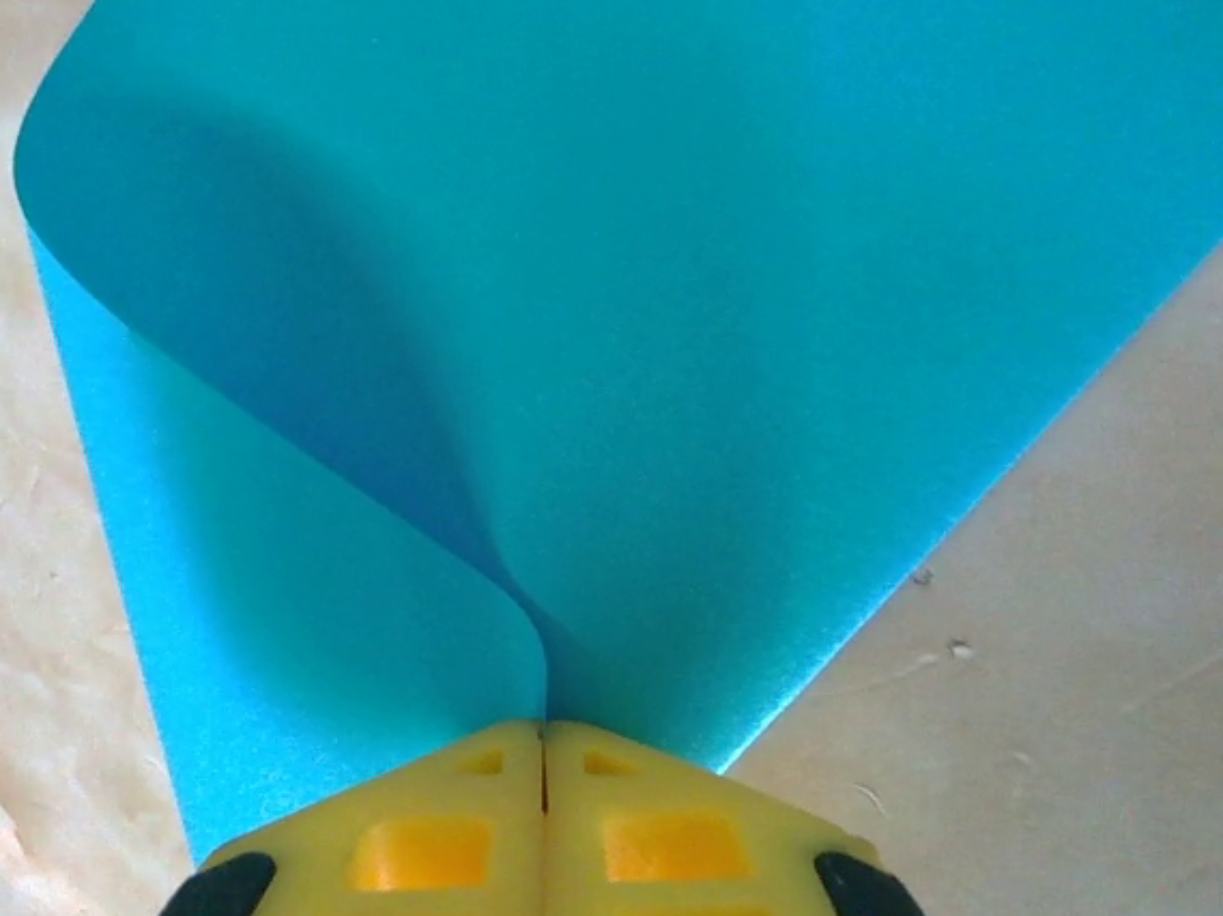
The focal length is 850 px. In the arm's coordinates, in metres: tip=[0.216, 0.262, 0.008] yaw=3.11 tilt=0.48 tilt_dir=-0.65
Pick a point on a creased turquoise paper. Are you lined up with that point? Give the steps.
Creased turquoise paper: at (557, 306)
Where the gripper would land: (544, 760)
Gap right in the picture ≈ 0.002 m
Gap up in the picture ≈ 0.050 m
Picture right, in the arm's axes = (cos(yaw), sin(yaw)) = (cos(3.11), sin(3.11)) = (-1.000, 0.032)
Picture up, in the arm's axes = (-sin(yaw), cos(yaw)) = (-0.032, -1.000)
Move = gap right * picture right + gap up * picture up = 0.002 * (-1.000, 0.032) + 0.050 * (-0.032, -1.000) = (-0.004, -0.050) m
Goal = tip + move = (0.216, 0.262) + (-0.004, -0.050) = (0.212, 0.212) m
Distance to move = sqrt((-0.004)^2 + (-0.050)^2) = 0.050 m
Lined up (within 0.02 m)? 0.050 >= 0.02, so no
